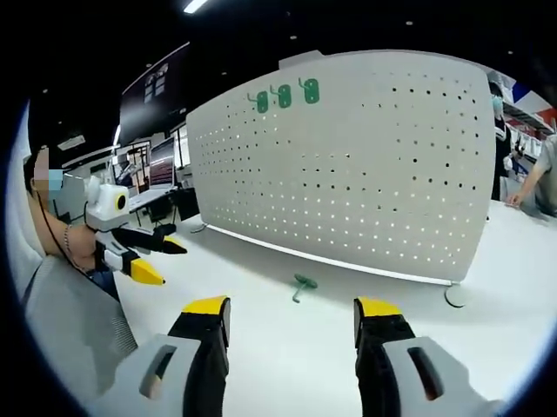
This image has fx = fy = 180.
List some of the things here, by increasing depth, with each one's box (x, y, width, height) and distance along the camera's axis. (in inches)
white pegboard: [187, 52, 308, 229], 9.2 in
green hook: [292, 274, 26, 29], 11.6 in
black monitor: [150, 138, 25, 50], 29.0 in
laptop: [129, 138, 46, 73], 29.1 in

